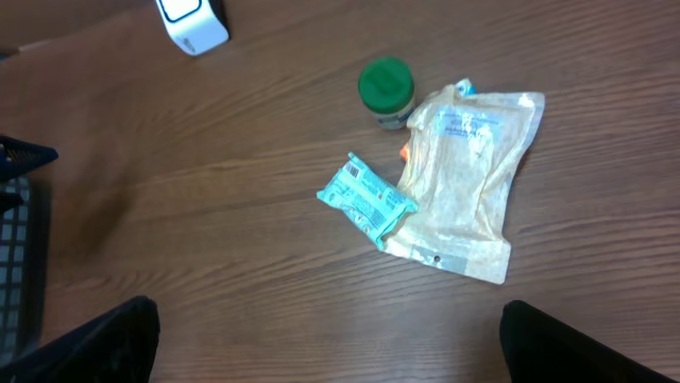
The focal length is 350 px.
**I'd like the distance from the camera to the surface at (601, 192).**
39.3 centimeters

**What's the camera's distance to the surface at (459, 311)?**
41.8 centimeters

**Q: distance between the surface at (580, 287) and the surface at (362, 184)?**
27.5 centimeters

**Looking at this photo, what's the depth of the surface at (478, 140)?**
40.3 centimeters

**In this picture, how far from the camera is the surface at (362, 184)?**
45.3 centimeters

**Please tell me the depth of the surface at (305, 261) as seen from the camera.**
49.1 centimeters

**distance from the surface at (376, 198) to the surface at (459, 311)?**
17.0 centimeters

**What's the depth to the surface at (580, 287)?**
38.3 centimeters

